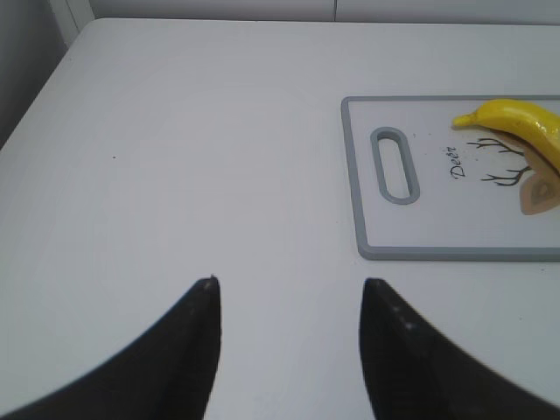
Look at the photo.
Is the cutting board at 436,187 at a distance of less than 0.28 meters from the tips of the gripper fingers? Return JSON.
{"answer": false}
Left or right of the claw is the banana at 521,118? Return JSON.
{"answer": "right"}
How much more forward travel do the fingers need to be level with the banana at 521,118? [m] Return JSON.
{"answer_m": 0.357}
